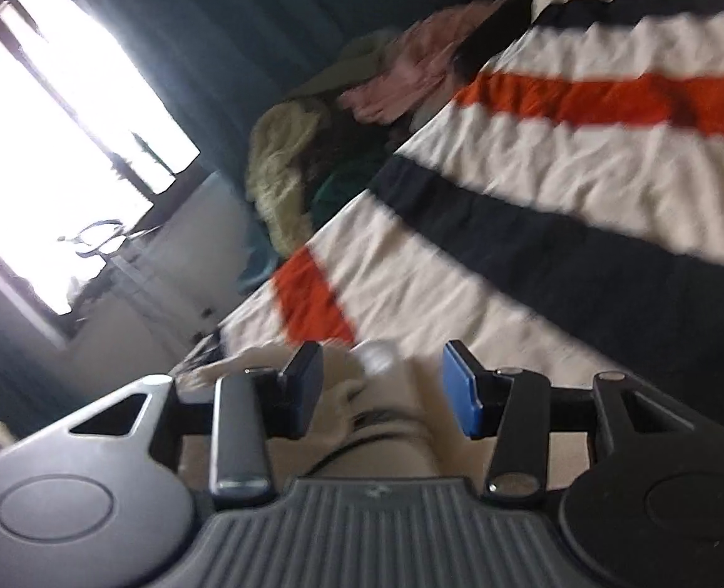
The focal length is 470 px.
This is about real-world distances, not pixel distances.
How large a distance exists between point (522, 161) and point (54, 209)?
2.039 meters

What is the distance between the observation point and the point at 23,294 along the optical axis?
1741 mm

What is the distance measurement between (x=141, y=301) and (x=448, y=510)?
67.69 inches

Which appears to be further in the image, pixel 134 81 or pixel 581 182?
pixel 134 81

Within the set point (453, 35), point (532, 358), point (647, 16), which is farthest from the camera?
point (453, 35)

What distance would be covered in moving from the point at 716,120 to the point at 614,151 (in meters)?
0.101

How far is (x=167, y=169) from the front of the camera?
1.817 metres

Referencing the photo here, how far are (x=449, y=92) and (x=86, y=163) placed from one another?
1.569 m

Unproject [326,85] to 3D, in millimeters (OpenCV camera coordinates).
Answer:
(-131, -727, 1510)

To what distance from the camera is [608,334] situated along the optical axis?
0.239 meters

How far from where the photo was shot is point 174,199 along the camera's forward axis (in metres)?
1.827

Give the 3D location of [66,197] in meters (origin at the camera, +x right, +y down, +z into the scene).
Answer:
(-1.333, -0.390, 1.752)

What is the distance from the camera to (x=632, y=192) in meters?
0.301

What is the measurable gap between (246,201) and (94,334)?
0.911 meters

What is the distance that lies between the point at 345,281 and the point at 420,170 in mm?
193

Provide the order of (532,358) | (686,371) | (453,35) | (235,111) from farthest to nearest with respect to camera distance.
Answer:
(235,111), (453,35), (532,358), (686,371)

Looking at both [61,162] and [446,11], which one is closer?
[446,11]

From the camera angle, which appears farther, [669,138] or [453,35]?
[453,35]

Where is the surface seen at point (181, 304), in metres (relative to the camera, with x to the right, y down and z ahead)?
(-0.711, 0.055, 1.745)

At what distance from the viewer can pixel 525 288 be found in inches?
12.92

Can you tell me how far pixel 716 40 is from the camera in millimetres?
305

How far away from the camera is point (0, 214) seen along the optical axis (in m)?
1.668

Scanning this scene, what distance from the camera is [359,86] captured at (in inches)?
54.37
